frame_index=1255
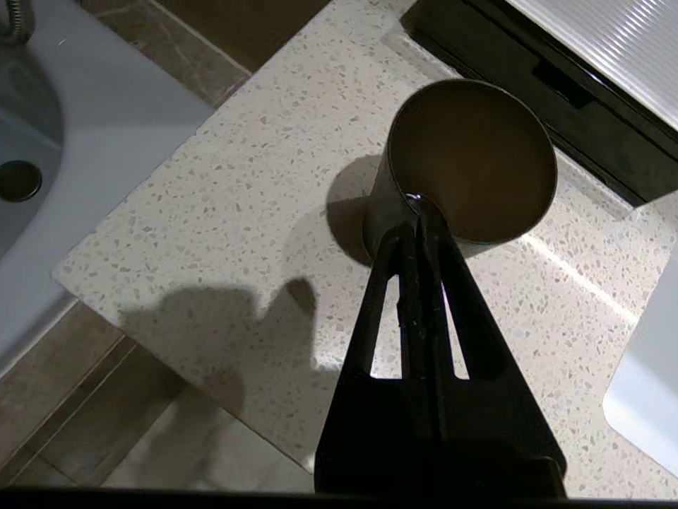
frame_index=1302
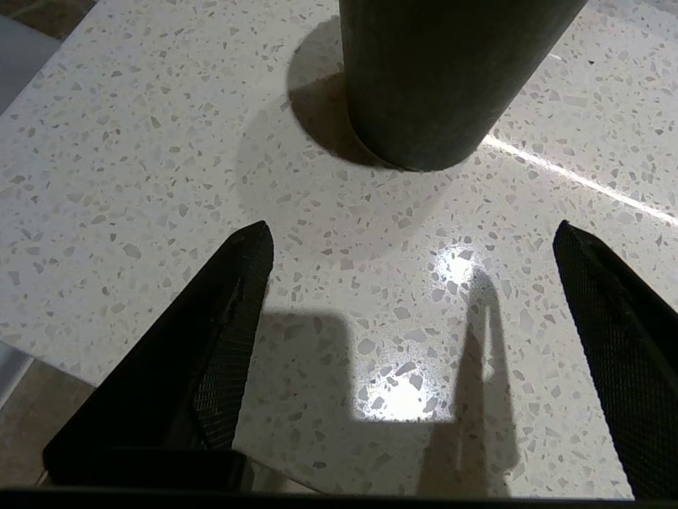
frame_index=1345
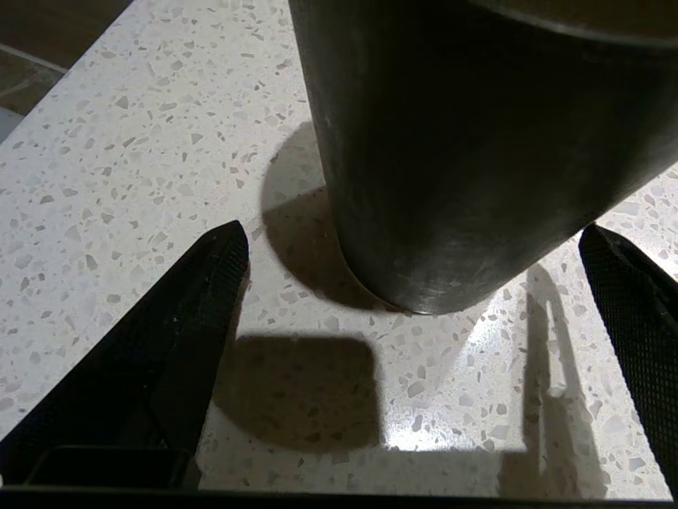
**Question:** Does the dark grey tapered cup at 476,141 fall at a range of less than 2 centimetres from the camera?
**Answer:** nope

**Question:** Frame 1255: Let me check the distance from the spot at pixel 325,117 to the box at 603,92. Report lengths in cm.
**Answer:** 17.8 centimetres

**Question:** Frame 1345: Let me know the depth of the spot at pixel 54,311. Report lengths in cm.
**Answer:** 14.6 centimetres

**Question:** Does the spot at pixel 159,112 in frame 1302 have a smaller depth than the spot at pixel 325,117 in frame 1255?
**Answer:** yep

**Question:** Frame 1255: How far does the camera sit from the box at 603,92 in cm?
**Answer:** 27.4 centimetres

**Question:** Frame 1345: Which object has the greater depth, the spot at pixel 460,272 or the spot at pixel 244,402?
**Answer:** the spot at pixel 244,402

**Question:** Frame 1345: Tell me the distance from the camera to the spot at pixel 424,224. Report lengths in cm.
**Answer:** 7.7 centimetres

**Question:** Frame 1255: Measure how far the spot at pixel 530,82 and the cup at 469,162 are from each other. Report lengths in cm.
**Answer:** 11.7 centimetres

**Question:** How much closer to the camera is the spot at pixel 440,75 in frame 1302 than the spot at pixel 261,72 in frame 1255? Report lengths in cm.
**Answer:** 19.2 centimetres

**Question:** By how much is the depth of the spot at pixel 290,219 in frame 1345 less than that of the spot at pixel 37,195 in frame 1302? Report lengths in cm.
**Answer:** 2.7 centimetres

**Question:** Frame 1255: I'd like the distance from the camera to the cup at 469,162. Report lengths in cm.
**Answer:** 23.2 centimetres

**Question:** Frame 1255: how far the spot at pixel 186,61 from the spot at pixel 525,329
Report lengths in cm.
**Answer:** 52.8 centimetres

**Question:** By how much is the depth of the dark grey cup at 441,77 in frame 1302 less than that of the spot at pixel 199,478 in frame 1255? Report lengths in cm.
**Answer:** 91.8 centimetres

